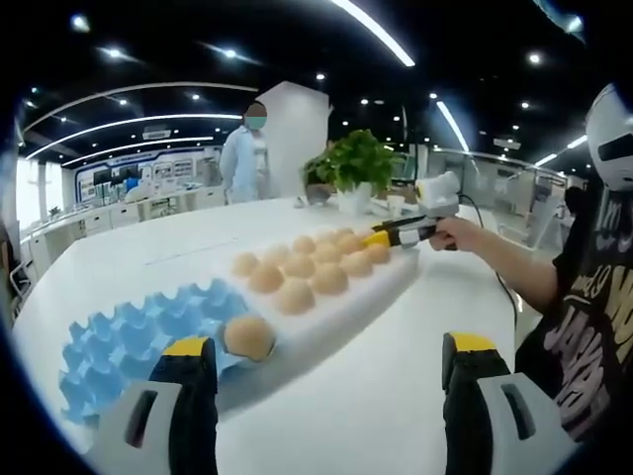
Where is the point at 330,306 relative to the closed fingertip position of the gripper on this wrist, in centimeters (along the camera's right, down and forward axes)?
(0.8, 1.2, 7.5)

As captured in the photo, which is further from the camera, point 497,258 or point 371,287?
point 497,258

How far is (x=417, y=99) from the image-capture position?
319.3cm

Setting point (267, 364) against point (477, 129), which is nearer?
point (267, 364)

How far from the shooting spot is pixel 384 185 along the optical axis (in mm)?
775

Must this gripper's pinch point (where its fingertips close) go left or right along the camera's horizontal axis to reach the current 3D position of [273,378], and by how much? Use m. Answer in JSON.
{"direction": "left", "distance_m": 0.040}

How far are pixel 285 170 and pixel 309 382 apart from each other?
11.339 feet

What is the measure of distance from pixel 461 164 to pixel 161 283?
6.347 metres

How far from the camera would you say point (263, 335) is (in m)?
0.142

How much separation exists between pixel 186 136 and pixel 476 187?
8.180 metres

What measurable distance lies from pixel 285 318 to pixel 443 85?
4.315 meters

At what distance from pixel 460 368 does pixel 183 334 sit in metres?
0.206

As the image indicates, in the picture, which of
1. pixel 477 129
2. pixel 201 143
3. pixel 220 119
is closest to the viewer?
pixel 477 129

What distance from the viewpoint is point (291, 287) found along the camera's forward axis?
0.652ft

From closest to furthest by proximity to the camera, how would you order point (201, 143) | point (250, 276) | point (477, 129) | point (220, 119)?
point (250, 276), point (477, 129), point (220, 119), point (201, 143)

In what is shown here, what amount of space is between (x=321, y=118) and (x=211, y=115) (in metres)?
2.644

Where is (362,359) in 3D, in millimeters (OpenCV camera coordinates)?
(34, 106, 166)

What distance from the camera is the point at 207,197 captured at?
2338 millimetres

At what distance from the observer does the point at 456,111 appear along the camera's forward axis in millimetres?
3133

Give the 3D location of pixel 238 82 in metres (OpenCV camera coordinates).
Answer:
(-1.634, -3.019, 2.860)

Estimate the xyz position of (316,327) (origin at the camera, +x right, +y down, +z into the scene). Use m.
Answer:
(-0.007, 0.075, 0.174)

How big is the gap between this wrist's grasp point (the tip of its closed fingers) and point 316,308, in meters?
0.072

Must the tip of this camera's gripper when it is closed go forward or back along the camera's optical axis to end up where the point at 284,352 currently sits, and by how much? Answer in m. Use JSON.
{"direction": "forward", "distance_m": 0.029}

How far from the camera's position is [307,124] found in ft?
10.970

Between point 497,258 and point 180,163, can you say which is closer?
point 497,258

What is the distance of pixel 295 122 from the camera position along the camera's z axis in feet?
10.411

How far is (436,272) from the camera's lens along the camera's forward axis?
32.8 centimetres
